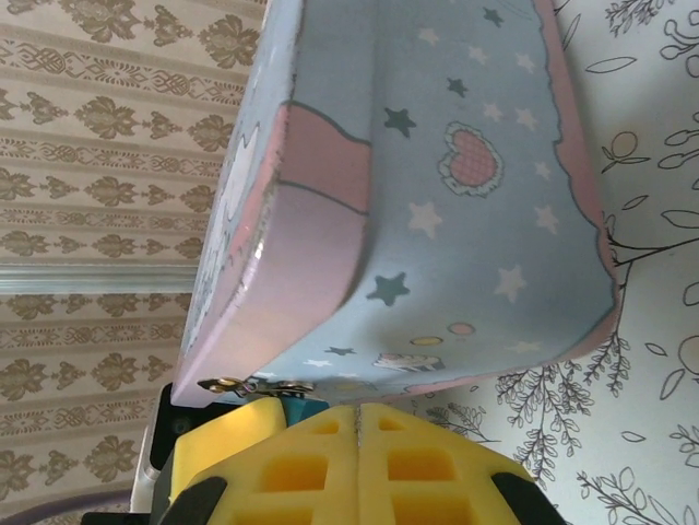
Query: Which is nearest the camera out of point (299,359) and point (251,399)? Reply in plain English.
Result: The nearer one is point (299,359).
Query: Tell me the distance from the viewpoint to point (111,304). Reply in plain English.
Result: That's 79.7 centimetres.
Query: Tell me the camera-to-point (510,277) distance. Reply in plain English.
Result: Its depth is about 7.4 centimetres.
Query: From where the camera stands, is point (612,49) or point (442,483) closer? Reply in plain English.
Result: Point (442,483) is closest.
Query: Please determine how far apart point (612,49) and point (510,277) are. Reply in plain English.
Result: Looks like 8.4 centimetres.
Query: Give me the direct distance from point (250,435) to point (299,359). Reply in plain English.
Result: I'd say 3.5 centimetres.
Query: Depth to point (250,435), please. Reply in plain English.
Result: About 11.5 centimetres.
